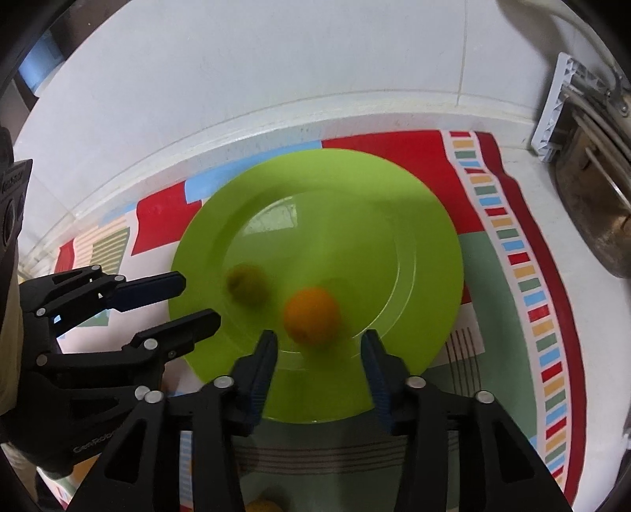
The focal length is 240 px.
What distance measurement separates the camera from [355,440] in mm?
119

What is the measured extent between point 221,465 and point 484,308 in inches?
6.78

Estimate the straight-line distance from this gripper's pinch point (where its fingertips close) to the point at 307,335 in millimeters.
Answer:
9

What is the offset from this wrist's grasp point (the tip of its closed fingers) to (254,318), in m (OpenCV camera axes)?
(-0.046, -0.004, 0.031)

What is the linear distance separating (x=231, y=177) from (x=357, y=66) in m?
0.166

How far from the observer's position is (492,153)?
0.189m

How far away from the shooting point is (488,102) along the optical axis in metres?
0.174

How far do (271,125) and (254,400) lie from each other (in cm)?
22.8

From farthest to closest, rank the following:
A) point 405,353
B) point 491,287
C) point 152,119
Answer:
point 152,119
point 491,287
point 405,353

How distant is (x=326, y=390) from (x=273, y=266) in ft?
0.311

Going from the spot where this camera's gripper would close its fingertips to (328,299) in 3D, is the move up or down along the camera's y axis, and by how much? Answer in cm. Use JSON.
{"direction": "up", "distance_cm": 2.0}

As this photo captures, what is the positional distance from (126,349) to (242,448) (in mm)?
100

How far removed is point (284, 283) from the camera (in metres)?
0.169

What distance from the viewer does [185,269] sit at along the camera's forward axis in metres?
0.175

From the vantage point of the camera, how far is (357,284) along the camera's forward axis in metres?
0.159

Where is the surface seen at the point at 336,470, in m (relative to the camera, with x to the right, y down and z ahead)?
(0.011, 0.122, 0.111)

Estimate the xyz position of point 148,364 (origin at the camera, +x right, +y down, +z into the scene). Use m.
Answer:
(-0.074, 0.041, 0.081)

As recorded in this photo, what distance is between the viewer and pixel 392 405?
0.070m

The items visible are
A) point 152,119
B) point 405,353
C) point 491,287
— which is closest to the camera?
point 405,353

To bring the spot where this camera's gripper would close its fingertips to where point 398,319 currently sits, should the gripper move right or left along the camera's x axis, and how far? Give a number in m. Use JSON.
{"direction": "right", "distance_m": 0.046}

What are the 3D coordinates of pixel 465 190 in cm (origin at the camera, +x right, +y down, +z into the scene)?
(13.3, -7.4, 18.5)

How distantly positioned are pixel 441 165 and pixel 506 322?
0.154 meters

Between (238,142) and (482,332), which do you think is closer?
(482,332)

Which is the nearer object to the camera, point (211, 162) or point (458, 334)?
point (458, 334)

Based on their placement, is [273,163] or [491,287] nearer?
[491,287]

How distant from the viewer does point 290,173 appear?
0.673 ft

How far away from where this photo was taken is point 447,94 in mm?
178
